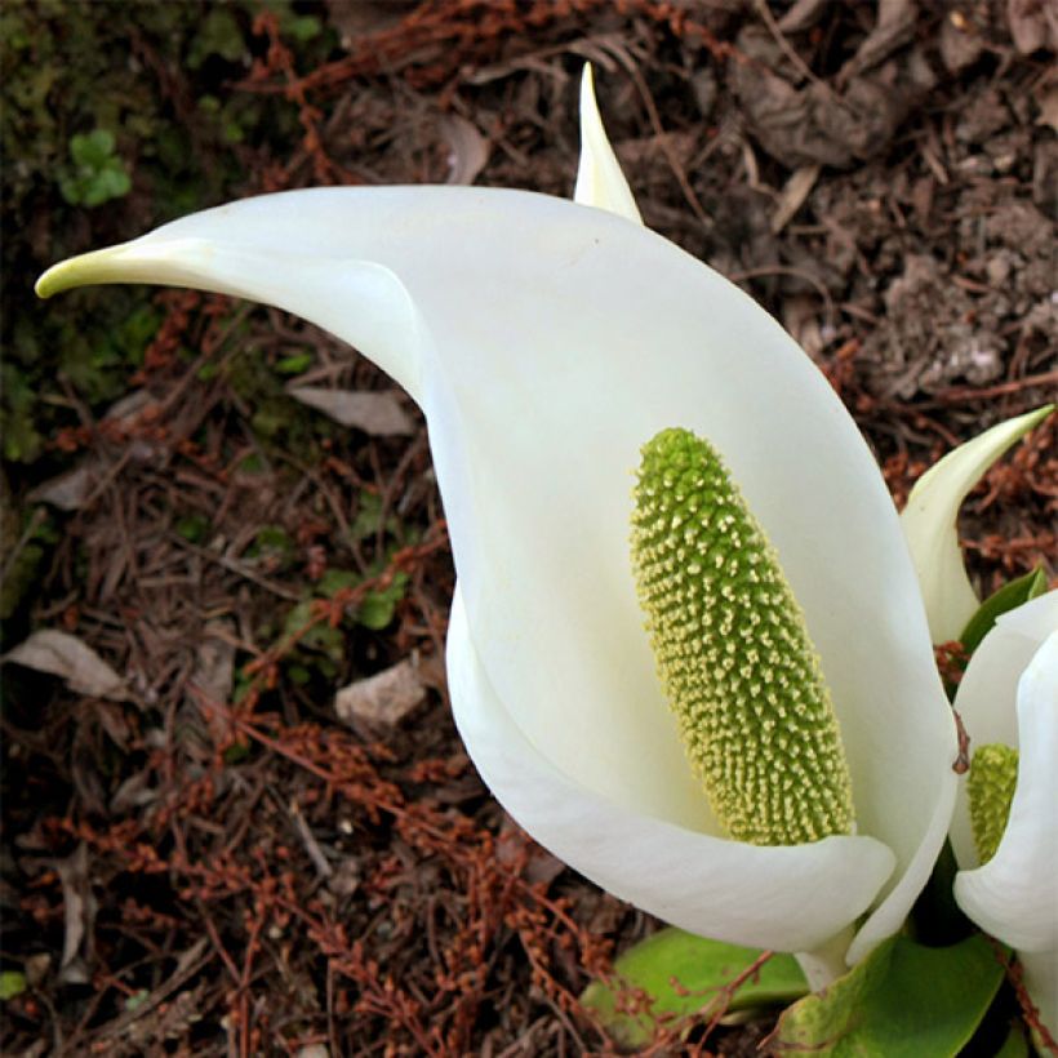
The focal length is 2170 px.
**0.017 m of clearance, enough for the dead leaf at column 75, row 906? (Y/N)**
Y

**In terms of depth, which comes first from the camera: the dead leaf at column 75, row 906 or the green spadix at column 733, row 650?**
the green spadix

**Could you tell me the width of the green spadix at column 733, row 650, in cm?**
Around 2.3 cm, I'd say.

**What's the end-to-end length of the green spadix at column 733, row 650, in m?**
It measures roughly 0.066 m.

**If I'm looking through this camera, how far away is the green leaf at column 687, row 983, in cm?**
Its depth is about 40.0 cm.

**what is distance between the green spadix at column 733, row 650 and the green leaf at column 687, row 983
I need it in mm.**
They're about 94 mm apart.

